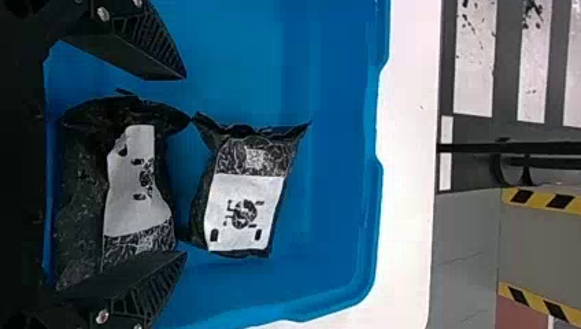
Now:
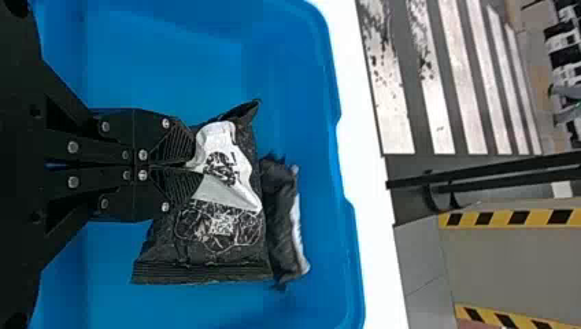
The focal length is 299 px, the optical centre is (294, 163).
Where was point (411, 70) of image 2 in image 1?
[513, 16]
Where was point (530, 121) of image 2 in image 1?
out of view
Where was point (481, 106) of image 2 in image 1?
out of view
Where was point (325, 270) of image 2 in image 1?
[339, 227]
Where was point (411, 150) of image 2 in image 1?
[488, 112]
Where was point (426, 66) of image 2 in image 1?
[535, 11]
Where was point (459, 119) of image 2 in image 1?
[562, 83]
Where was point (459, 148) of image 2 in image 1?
[552, 117]
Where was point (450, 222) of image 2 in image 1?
[515, 199]
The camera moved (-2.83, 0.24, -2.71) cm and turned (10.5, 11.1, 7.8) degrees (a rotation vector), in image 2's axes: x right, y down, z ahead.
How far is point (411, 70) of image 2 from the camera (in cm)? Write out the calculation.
Match in image 1: (513, 16)
Lens distortion: small
Without the rotation = (513, 16) rotated by (-10.5, -11.1, -7.8) degrees = (409, 70)
Shift in x = 409 − 411 = -2 px, too small to triangulate
Depth ≈ 233.5 cm
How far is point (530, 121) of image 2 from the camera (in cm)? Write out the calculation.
Match in image 1: out of view, so can't triangulate
Depth ≈ 505.8 cm
